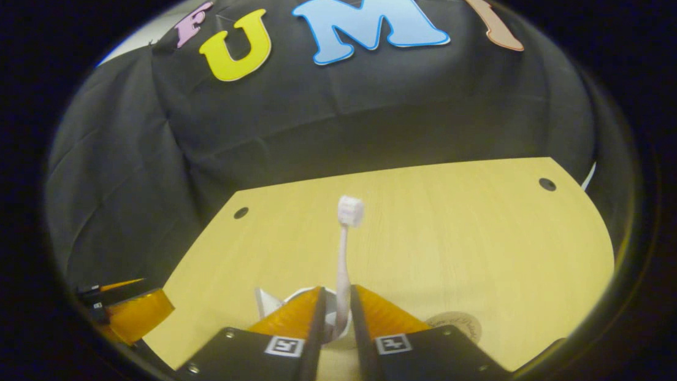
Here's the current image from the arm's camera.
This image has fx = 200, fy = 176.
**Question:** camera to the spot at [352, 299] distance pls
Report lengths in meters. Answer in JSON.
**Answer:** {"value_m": 0.117}

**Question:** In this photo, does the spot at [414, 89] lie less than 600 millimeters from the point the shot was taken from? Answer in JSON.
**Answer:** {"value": true}

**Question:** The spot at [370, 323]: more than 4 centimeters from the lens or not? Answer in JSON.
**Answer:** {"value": true}

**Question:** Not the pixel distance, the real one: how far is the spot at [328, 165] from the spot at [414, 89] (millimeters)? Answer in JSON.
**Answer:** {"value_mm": 372}

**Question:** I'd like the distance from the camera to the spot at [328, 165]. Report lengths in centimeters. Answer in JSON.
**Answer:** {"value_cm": 63.3}

